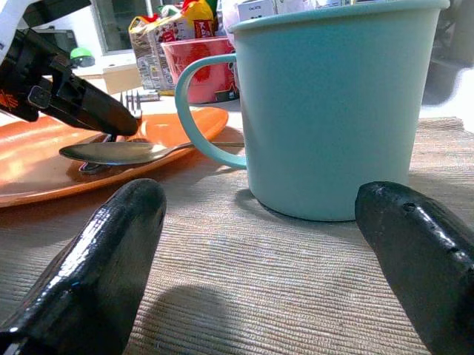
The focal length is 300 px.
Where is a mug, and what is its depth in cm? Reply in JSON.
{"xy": [333, 103], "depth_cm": 10.2}
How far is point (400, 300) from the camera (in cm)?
7.9
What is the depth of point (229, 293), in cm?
9.5
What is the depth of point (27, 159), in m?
0.236
